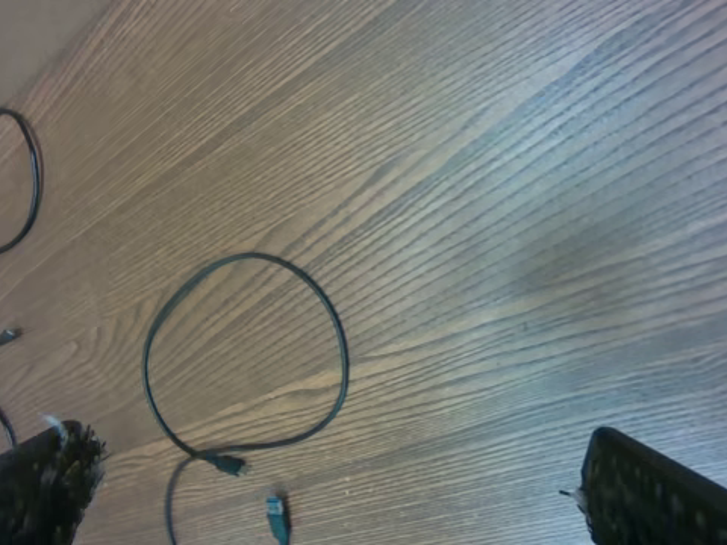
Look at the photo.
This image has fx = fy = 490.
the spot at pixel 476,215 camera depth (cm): 33.1
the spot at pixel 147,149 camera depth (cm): 42.7
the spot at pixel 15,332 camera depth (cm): 51.5
